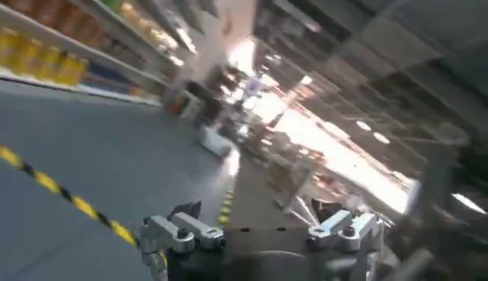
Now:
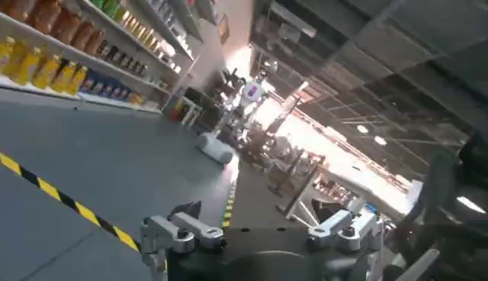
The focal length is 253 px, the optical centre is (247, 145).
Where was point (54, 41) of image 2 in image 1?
[54, 33]
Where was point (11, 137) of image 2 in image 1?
[10, 130]
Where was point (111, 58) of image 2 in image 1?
[112, 50]
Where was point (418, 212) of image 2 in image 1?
[415, 212]
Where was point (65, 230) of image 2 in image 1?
[62, 224]
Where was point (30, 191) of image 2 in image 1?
[28, 184]
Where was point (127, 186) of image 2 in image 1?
[126, 180]
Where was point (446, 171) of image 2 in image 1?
[442, 174]
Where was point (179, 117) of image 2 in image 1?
[179, 111]
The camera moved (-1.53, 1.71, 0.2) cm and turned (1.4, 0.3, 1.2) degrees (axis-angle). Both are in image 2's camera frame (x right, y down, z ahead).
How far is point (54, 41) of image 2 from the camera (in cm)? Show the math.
In image 1: (54, 33)
Lens distortion: small
With the camera's turn undone = (54, 33) rotated by (-1.4, -0.3, -1.2) degrees = (52, 44)
Parallax in y = 44 - 41 = 3 px, too small to triangulate
Estimated depth ≈ 151.6 cm
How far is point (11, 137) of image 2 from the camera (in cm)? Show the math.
In image 1: (10, 130)
Lens distortion: small
With the camera's turn undone = (10, 130) rotated by (-1.4, -0.3, -1.2) degrees = (8, 141)
Parallax in y = 141 - 137 = 4 px, too small to triangulate
Estimated depth ≈ 115.3 cm
